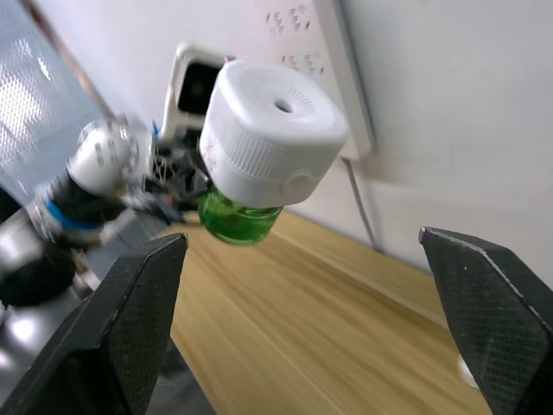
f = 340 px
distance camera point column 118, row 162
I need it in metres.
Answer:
I'd say 0.30 metres.
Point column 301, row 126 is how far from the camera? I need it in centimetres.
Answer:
About 12 centimetres from the camera.
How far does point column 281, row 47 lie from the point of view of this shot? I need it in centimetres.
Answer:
Looks like 34 centimetres.
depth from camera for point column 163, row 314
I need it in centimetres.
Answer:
Depth: 8 centimetres.
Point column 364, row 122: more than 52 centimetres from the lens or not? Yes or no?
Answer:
No.
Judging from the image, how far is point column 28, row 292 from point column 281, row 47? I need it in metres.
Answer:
Just about 0.36 metres.
